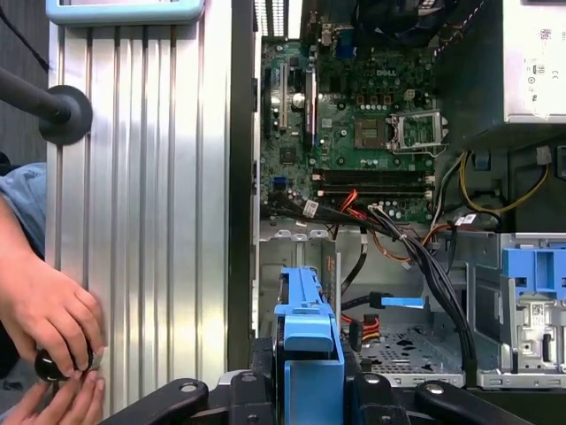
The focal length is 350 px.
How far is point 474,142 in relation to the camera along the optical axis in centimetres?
40.8

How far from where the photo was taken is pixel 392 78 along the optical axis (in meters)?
0.474

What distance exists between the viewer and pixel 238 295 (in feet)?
1.017

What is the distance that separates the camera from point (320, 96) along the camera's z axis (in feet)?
1.556

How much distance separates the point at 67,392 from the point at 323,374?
46.5 centimetres

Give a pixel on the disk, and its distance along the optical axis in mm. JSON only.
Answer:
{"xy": [309, 341], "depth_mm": 121}

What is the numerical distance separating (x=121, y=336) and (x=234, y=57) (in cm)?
39.5

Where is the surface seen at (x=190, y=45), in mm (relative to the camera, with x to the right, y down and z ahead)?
(-128, -240, 492)

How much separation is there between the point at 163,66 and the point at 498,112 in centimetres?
42.2

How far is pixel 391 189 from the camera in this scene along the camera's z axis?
46.1 cm

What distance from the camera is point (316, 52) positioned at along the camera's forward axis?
1.344 ft

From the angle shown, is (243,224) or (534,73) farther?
(534,73)

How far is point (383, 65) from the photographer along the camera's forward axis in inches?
18.66

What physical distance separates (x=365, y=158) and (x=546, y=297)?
0.252 meters

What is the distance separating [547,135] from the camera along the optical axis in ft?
1.230

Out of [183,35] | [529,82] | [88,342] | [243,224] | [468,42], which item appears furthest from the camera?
[183,35]

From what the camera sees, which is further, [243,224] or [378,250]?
[378,250]

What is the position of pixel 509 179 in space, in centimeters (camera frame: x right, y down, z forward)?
(31.2, -5.0, 47.4)
